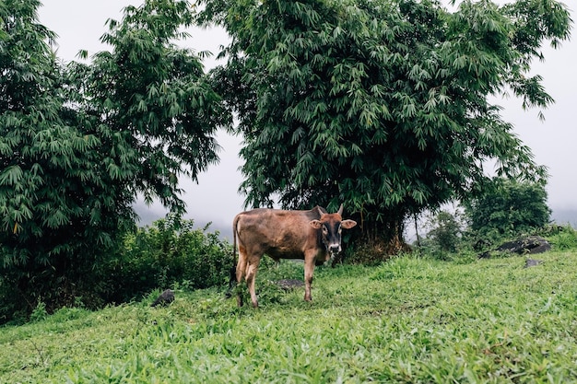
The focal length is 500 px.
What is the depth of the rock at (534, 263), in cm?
971.9
